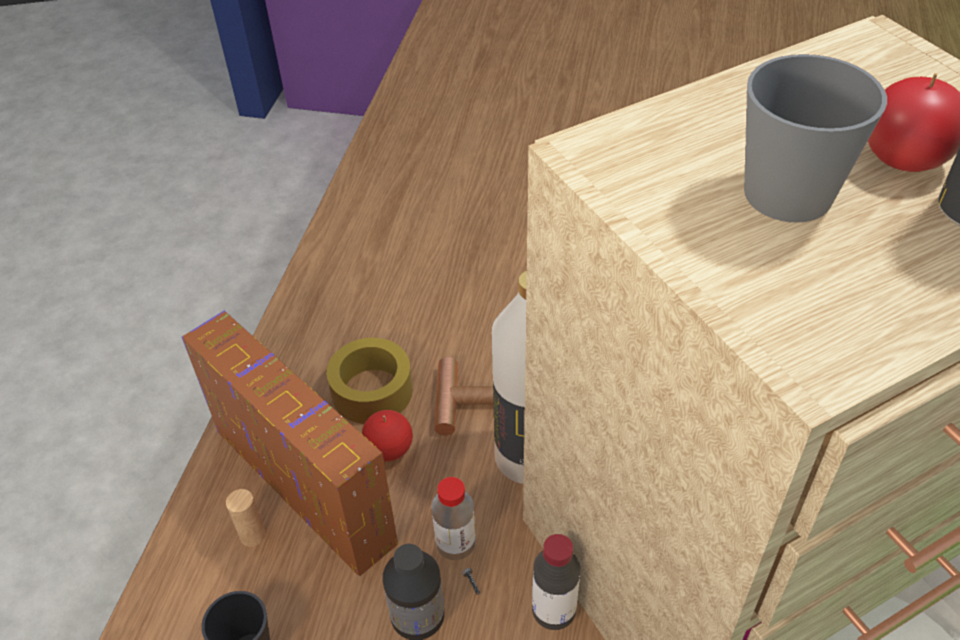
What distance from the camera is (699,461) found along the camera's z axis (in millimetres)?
685

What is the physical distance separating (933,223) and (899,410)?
162mm

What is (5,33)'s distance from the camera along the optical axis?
3.258 m

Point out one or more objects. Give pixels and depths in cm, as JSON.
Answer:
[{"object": "box", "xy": [295, 441], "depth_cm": 99.4}, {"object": "bottle", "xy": [453, 520], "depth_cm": 104.4}]

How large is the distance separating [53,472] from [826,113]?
1.835 meters

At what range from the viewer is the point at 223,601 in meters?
0.997

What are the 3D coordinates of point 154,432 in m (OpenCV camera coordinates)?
(-0.714, 0.247, 2.087)

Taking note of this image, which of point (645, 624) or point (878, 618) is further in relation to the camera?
point (878, 618)

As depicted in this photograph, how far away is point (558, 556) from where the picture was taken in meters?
0.952

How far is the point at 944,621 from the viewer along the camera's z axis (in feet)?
3.345

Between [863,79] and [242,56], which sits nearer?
[863,79]

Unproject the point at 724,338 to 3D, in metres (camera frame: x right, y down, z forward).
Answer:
(0.153, 0.012, 0.596)

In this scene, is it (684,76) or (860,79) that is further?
(684,76)

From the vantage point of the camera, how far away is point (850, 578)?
79.1 cm

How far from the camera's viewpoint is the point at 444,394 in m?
1.238

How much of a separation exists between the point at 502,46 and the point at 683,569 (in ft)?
4.298

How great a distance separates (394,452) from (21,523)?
116.0 cm

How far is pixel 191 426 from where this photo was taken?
209.5cm
